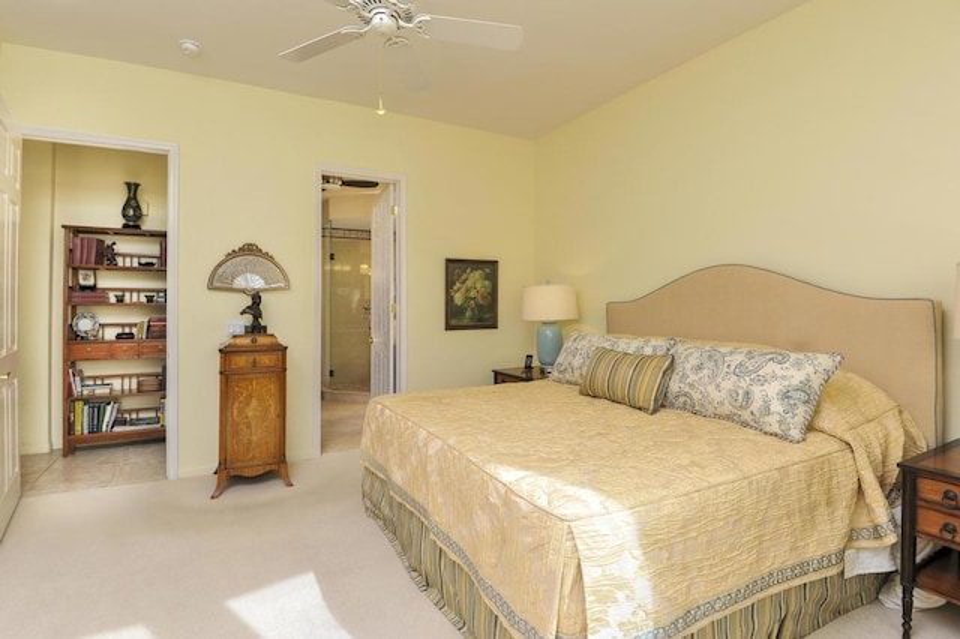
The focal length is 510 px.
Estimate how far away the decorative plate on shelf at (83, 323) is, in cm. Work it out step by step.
Edge pixels: (70, 325), (100, 325)
Physical size ≈ 24.6 cm
Size in the image = 100 − 70 = 30 px
Depth = focal length × physical size ÷ size in the image = 510 × 24.6 ÷ 30 = 418.2 cm
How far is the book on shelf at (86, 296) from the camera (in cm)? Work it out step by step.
Edge pixels: (68, 297), (108, 296)
Physical size ≈ 33.6 cm
Size in the image = √((108 − 68)² + (297 − 296)²) = 40 px
Depth = focal length × physical size ÷ size in the image = 510 × 33.6 ÷ 40 = 428.4 cm
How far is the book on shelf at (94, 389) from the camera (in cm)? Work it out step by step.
Edge pixels: (80, 389), (113, 389)
Physical size ≈ 27.9 cm
Size in the image = 113 − 80 = 33 px
Depth = focal length × physical size ÷ size in the image = 510 × 27.9 ÷ 33 = 431.2 cm
